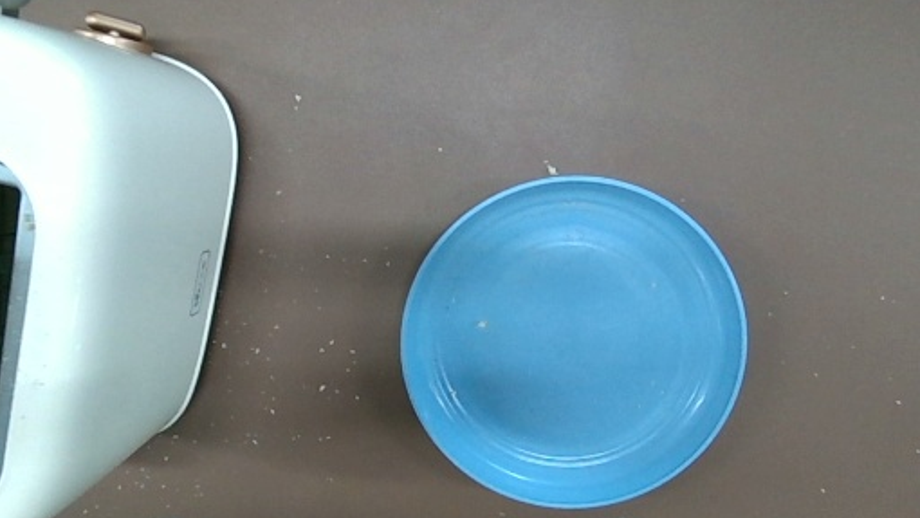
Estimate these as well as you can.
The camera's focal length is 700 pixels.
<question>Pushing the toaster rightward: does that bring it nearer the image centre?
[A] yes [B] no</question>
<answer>A</answer>
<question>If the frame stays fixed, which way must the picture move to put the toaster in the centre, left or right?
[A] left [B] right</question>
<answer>B</answer>
